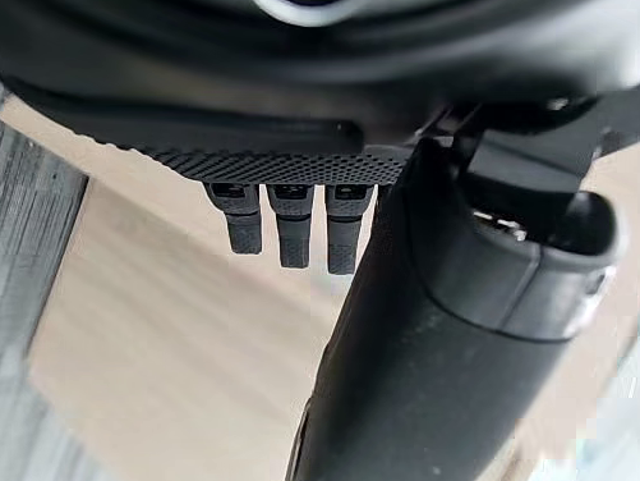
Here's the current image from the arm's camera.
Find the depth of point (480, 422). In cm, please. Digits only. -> 6.5
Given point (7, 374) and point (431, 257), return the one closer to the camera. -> point (431, 257)
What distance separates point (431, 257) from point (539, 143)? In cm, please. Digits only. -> 2.1
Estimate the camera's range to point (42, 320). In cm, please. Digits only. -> 83.3
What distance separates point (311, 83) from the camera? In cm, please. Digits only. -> 5.4
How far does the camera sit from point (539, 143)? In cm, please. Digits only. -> 5.3
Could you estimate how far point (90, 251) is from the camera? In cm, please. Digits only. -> 77.5
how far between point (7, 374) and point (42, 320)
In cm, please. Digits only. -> 14.3
